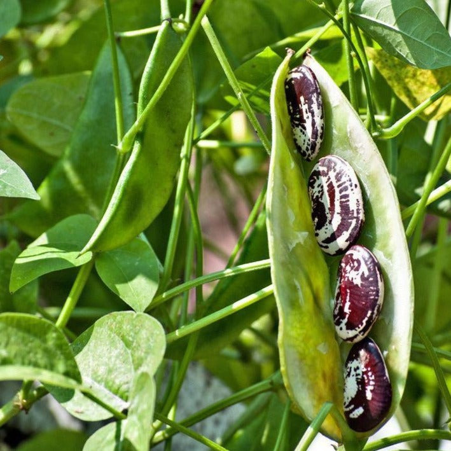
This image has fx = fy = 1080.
1. Teleop here, how wide is the maroon and white bean at (335,205) so I can set the jaws? Tell me briefly.
Maybe 1.1 cm.
2. Set the gripper width for the open bean pod at (320,268): how wide is it? Tell me briefly.
Just about 3.0 cm.
3. How wide is the green stem at (179,204), for grasping purposes? Tell me briefly.
Just about 0.2 cm.
4. From where this photo was taken, how far away is the maroon and white bean at (335,205)? Tell me briefly.
The camera is 24.6 cm from the maroon and white bean at (335,205).
5. Checking: how far is the open bean pod at (320,268) from my camera right now? Tell me briefly.
Close to 24.8 cm.
6. Tell me which is bigger: the open bean pod at (320,268) or the maroon and white bean at (335,205). Tell me briefly.
It's the open bean pod.
7. Give me the range from the camera to the shaded leaf at (113,361). Tell me briefly.
Around 23.9 cm.
